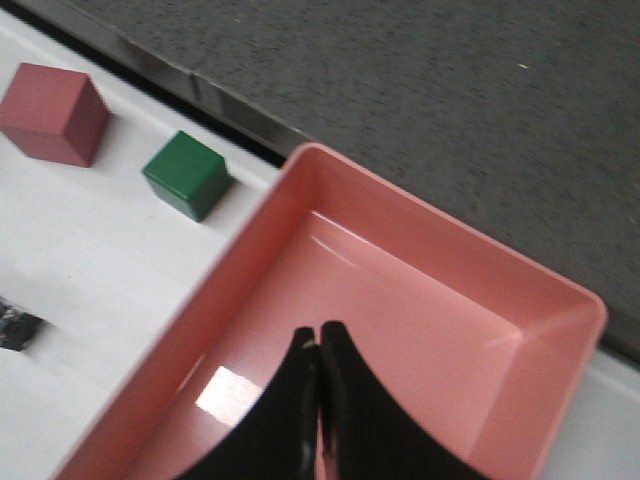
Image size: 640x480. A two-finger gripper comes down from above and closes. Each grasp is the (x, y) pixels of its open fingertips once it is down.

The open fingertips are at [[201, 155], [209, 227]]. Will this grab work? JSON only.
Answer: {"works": false, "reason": "finger_hits_object"}

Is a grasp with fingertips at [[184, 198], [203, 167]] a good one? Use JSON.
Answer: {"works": false, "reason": "too_narrow"}

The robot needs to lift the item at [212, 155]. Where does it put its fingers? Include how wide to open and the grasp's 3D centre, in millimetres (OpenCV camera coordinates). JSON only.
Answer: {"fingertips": [[173, 220], [213, 148]], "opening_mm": 75, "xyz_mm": [-106, -39, 427]}

